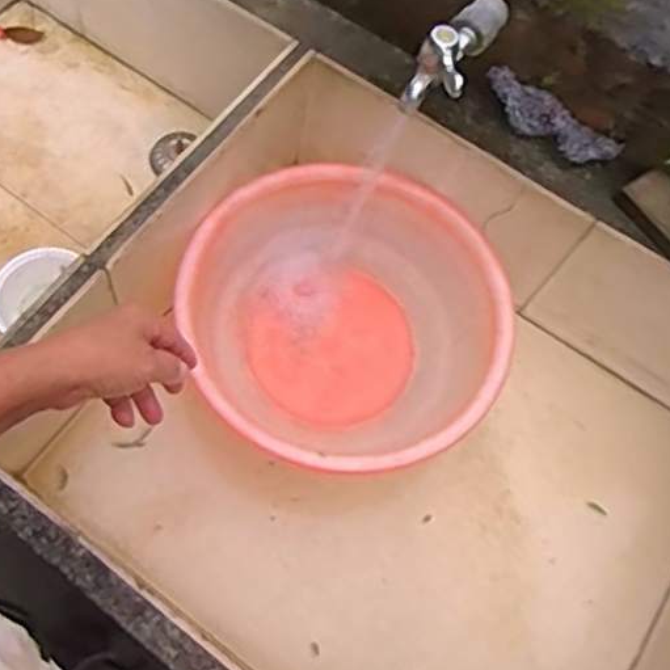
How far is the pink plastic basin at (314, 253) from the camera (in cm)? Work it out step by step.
Endpoints: (174, 318), (513, 318)
Actual span ≈ 35.5 cm
Apparent span = 513 - 174 = 339 px
Focal length ≈ 780 px
Depth = focal length × actual span / apparent span = 780 × 35.5 / 339 = 81.7 cm
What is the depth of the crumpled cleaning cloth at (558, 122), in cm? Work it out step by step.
Endpoints: (486, 82), (617, 157)
Actual span ≈ 14.6 cm
Apparent span = √((617 - 486)² + (157 - 82)²) = 151 px
Depth = focal length × actual span / apparent span = 780 × 14.6 / 151 = 75.4 cm
